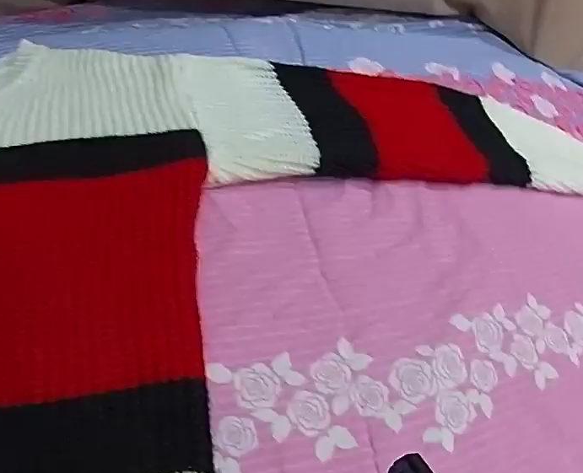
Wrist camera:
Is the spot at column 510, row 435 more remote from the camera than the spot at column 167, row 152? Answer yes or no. No.
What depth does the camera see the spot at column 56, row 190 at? 31.6cm.
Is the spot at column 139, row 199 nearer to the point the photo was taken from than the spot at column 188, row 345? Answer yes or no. No.
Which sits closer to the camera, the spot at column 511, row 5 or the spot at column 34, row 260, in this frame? The spot at column 34, row 260.
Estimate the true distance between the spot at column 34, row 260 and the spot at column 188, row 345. 10.7cm.
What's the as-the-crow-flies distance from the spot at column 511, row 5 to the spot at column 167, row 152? 52.6cm.
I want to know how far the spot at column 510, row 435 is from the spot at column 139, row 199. 26.4cm.
